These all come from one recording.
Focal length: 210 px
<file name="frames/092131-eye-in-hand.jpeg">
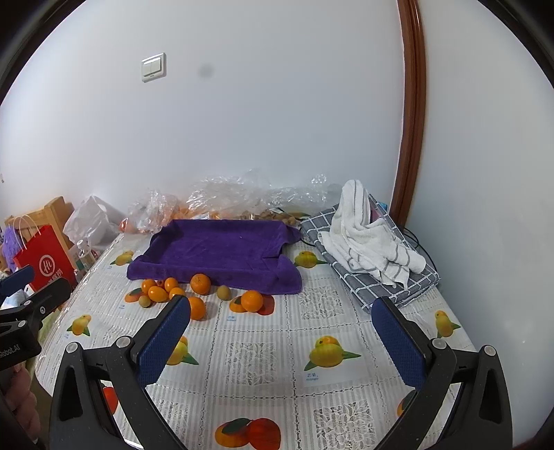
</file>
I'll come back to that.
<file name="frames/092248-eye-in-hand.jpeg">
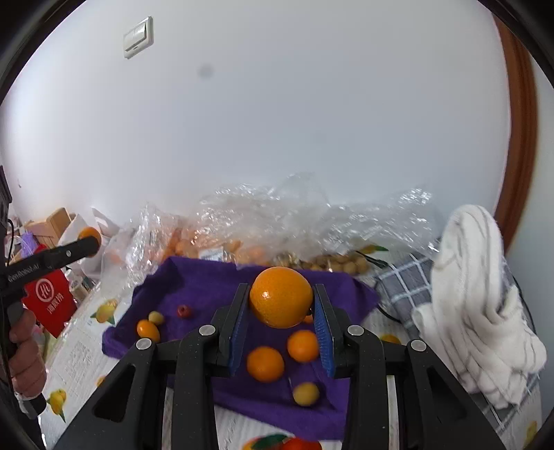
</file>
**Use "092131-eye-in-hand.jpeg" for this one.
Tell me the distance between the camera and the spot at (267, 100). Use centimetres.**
51.6 cm.

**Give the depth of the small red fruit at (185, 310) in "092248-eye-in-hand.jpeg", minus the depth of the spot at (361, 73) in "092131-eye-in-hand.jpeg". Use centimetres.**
-18.0 cm.

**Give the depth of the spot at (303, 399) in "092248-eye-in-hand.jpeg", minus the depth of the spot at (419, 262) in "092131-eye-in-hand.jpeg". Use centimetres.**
-21.0 cm.

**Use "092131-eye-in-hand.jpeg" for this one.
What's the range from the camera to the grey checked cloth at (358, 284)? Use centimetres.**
37.8 cm.

